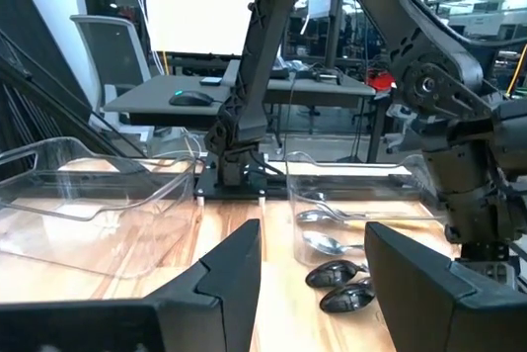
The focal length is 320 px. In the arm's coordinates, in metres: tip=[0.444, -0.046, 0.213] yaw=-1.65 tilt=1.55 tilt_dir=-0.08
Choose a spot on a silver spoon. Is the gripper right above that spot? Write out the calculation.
Silver spoon: pixel (321, 241)
Going straight down, the gripper lands: below the image
Offset right in the image ≈ 0.046 m
Offset up in the image ≈ 0.294 m
Image right, in the arm's axes = (cos(yaw), sin(yaw)) = (cos(-1.65), sin(-1.65)) = (-0.079, -0.997)
Image up, in the arm's axes = (-sin(yaw), cos(yaw)) = (0.997, -0.079)
Move = offset right × image right + offset up × image up = 0.046 × (-0.079, -0.997) + 0.294 × (0.997, -0.079) = (0.289, -0.069) m
New position = tip + move = (0.444, -0.046) + (0.289, -0.069) = (0.733, -0.115) m
Distance to move = √(0.289² + (-0.069)²) = 0.297 m
Lined up (within 0.02 m)? 0.297 ≥ 0.02, so no
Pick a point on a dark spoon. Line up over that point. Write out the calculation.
Dark spoon: pixel (351, 296)
Going straight down, the gripper lands: below the image
Offset right in the image ≈ 0.074 m
Offset up in the image ≈ 0.192 m
Image right, in the arm's axes = (cos(yaw), sin(yaw)) = (cos(-1.65), sin(-1.65)) = (-0.079, -0.997)
Image up, in the arm's axes = (-sin(yaw), cos(yaw)) = (0.997, -0.079)
Move = offset right × image right + offset up × image up = 0.074 × (-0.079, -0.997) + 0.192 × (0.997, -0.079) = (0.186, -0.089) m
New position = tip + move = (0.444, -0.046) + (0.186, -0.089) = (0.630, -0.135) m
Distance to move = √(0.186² + (-0.089)²) = 0.206 m
Already lined up (within 0.02 m)? 0.206 ≥ 0.02, so no
